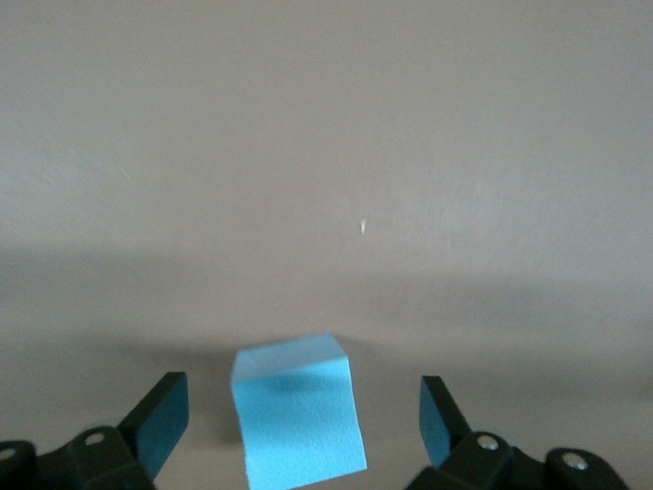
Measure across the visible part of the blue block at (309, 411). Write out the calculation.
Physical size ≈ 5.4 cm
Edge pixels: (239, 424), (354, 403)
Apparent size = √((354 - 239)² + (424 - 403)²) = 117 px
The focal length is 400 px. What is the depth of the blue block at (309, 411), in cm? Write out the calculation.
Depth = focal length × physical size / apparent size = 400 × 5.4 / 117 = 18.5 cm
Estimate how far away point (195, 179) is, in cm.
22.4
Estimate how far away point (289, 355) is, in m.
0.206
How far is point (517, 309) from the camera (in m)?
0.253
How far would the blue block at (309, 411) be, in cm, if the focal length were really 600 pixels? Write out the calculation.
Depth = focal length × physical size / apparent size = 600 × 5.4 / 117 = 27.7 cm
